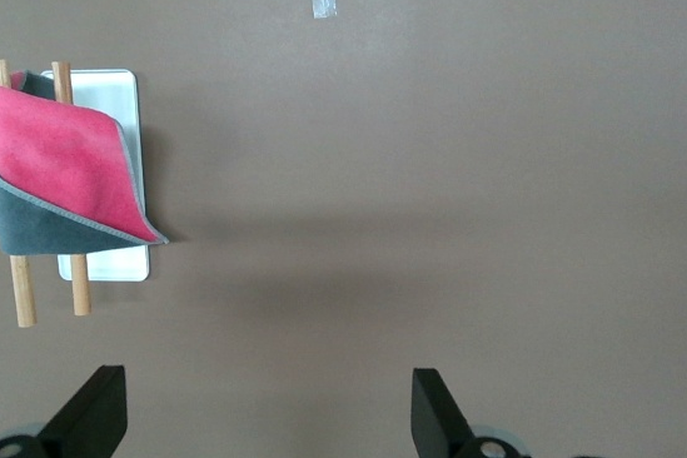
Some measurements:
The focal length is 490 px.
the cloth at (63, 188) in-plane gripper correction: Left by 206 mm; up by 43 mm.
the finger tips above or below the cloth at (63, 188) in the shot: Below.
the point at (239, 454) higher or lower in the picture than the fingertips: Lower.
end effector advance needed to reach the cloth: 278 mm.
